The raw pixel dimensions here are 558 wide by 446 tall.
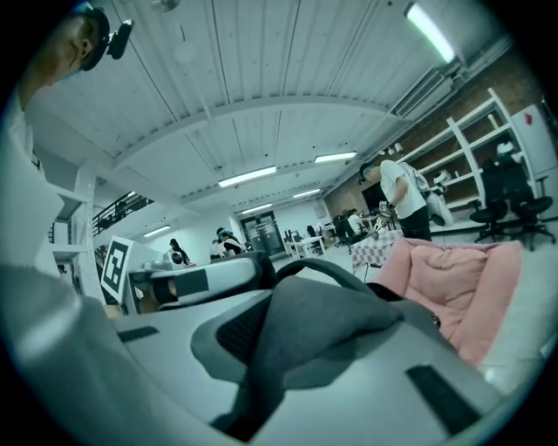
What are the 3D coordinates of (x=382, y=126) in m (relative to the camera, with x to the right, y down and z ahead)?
(2.603, -2.504, 2.357)

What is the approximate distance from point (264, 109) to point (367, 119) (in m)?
2.41

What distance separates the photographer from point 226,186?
3167 mm

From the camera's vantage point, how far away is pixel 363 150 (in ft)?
11.40

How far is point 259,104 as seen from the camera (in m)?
1.34

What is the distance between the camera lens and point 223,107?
1.28 m

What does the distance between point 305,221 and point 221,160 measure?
3.88 meters

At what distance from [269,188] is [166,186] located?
3.19 m

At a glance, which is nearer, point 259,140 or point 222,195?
point 259,140

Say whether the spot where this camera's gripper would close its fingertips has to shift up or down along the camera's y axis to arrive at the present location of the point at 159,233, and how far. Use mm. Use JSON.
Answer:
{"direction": "down", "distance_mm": 245}

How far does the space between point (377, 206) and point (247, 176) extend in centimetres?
392.3

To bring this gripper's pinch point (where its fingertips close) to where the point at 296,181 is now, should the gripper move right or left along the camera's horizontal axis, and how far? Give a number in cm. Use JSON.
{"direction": "right", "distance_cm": 66.4}

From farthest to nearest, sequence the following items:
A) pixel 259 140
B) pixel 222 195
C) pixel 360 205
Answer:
pixel 360 205 → pixel 222 195 → pixel 259 140

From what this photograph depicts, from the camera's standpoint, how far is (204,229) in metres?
4.21

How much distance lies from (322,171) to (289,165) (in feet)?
5.11

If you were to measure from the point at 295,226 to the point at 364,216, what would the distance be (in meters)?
2.61

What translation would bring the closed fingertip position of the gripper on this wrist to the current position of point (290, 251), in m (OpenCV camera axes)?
(0.480, 0.989, 5.193)

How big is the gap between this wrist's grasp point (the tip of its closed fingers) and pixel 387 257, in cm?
80.9

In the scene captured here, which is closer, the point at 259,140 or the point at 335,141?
the point at 259,140

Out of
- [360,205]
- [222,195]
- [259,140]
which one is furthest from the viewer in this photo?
[360,205]

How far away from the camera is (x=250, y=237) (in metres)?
5.24

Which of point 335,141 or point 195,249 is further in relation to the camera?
point 195,249

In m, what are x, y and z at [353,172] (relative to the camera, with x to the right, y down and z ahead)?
(2.797, -1.992, 4.399)

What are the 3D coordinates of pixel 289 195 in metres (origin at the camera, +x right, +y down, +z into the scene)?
(0.393, -1.202, 5.160)

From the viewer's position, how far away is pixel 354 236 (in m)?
3.42

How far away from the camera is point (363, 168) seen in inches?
54.35

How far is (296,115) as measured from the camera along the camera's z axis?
71.78 inches
